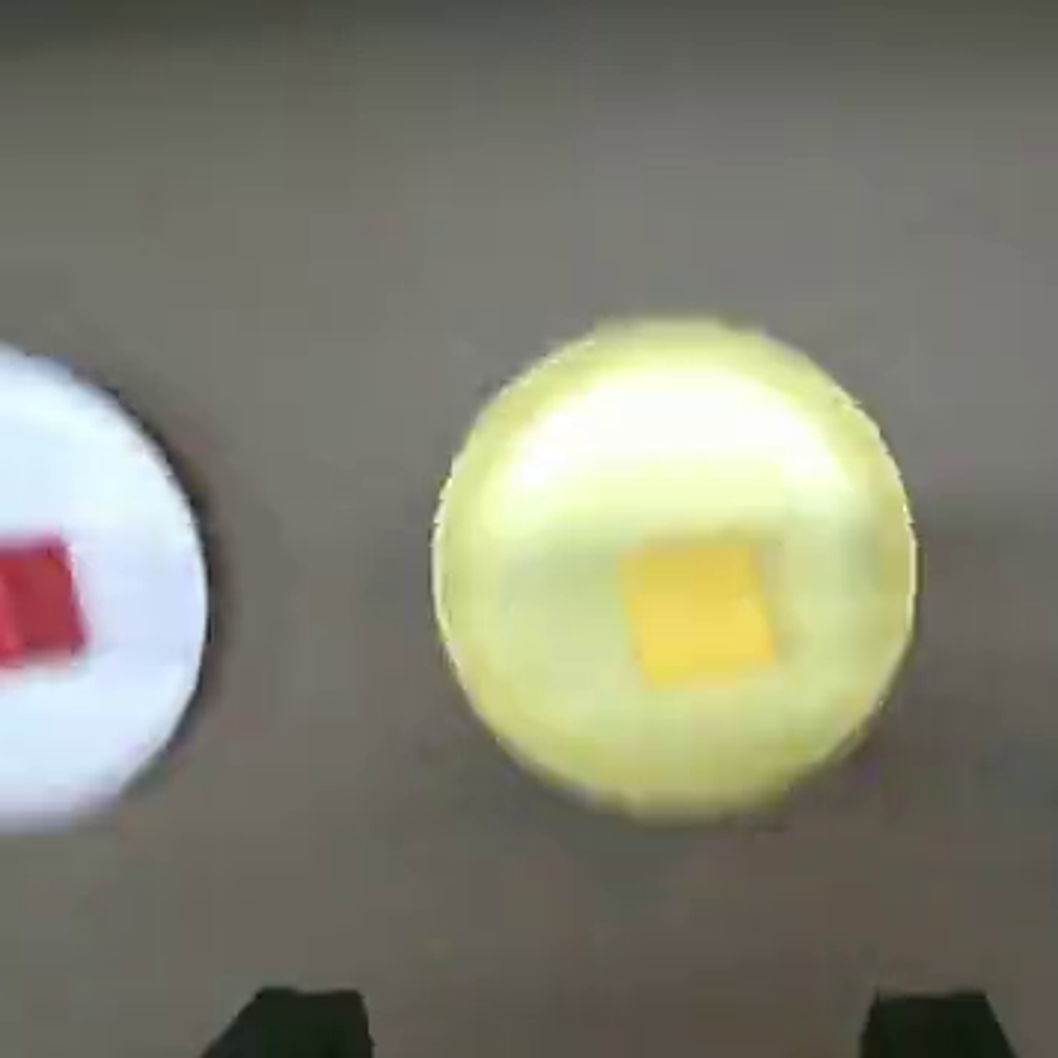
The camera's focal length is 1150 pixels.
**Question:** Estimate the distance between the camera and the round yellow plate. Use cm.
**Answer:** 43.9 cm.

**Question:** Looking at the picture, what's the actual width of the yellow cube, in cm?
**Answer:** 4.9 cm.

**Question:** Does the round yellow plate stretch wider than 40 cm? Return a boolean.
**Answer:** False

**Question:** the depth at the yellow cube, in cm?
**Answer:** 42.3 cm.

